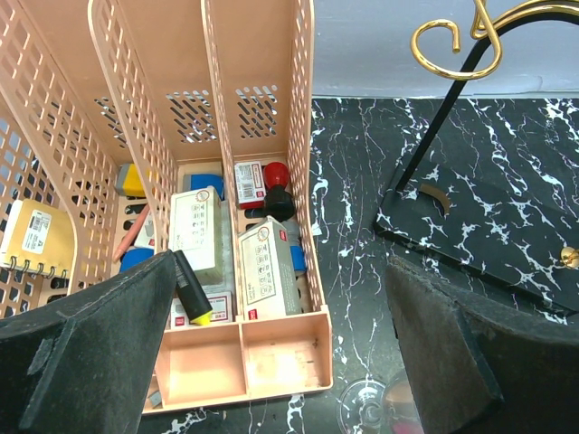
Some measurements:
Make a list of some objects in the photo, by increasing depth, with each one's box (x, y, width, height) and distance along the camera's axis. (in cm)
white cardboard box: [239, 217, 62, 103]; 37.1 cm
yellow spiral notebook: [0, 199, 74, 79]; 37.9 cm
white cardboard box: [170, 291, 63, 38]; 39.1 cm
peach plastic organizer: [0, 0, 332, 413]; 40.5 cm
white cardboard box: [168, 186, 55, 99]; 40.9 cm
blue plastic cap: [290, 246, 17, 29]; 42.1 cm
white cardboard box: [134, 211, 21, 38]; 43.9 cm
black metal stand: [375, 12, 204, 300]; 45.1 cm
red and white box: [234, 161, 32, 48]; 47.8 cm

